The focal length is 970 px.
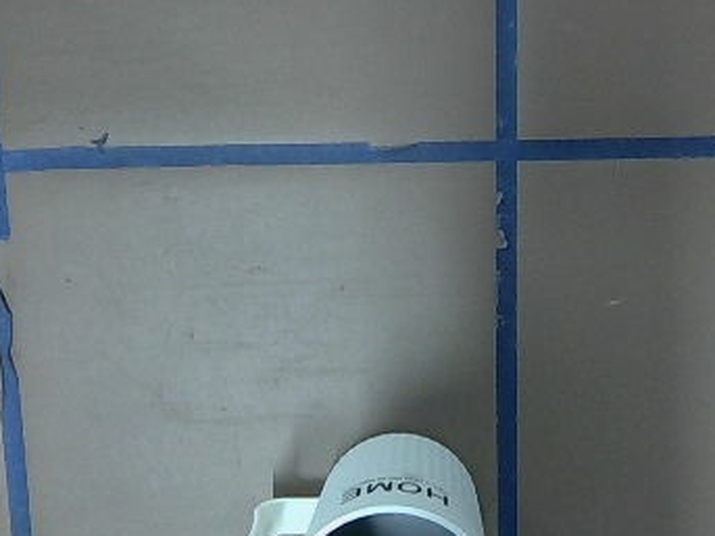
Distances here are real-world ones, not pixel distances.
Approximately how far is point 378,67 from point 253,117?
63 mm

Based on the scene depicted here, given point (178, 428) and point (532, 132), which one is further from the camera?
point (178, 428)

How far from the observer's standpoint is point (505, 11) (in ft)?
1.440

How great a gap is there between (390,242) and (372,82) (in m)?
0.076

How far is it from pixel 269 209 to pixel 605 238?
0.526 ft

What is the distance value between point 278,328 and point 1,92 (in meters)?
0.169

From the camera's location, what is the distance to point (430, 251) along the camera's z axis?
1.510ft

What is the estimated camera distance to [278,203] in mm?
462

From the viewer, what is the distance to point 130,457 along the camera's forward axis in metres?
0.489

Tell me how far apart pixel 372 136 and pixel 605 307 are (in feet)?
0.454

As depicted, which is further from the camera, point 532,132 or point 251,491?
point 251,491

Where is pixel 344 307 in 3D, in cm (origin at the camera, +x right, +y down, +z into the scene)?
(-0.6, 1.9, 46.8)

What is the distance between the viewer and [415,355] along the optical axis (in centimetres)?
46.9

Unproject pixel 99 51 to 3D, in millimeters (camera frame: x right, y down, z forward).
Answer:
(-119, -101, 457)

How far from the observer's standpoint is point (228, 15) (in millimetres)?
449

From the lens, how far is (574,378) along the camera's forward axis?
1.526 ft

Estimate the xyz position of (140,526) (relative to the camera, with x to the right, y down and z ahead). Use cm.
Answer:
(-10.7, 12.9, 49.4)

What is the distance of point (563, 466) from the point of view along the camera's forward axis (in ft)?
1.551

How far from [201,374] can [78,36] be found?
0.169 metres

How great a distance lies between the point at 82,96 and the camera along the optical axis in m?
0.461
